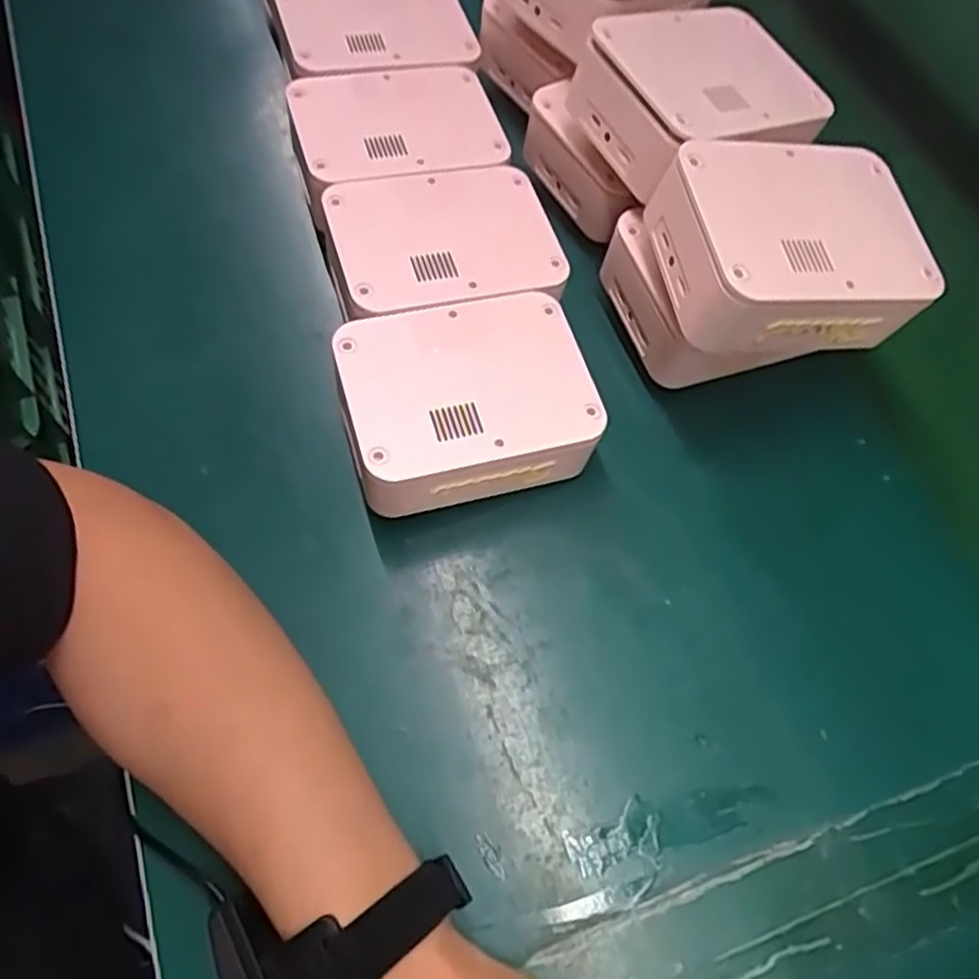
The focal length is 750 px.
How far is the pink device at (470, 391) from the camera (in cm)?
41.1
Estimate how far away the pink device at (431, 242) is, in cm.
45.5
